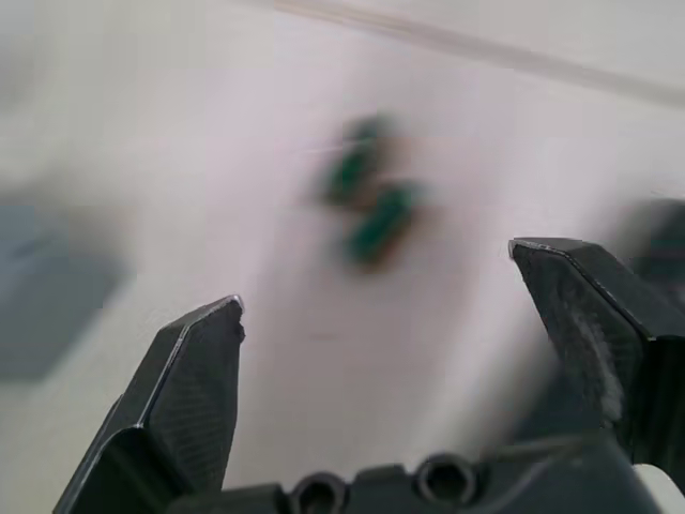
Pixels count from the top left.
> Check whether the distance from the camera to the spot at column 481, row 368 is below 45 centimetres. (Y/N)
Y
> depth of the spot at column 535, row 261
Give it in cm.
9.3 centimetres.
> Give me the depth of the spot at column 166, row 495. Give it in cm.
Estimated at 6.6 centimetres.
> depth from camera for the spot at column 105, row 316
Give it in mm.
Looks like 196 millimetres.
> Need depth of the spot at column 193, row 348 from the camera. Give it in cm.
Depth: 7.9 centimetres.
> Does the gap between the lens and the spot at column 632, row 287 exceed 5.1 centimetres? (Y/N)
Y
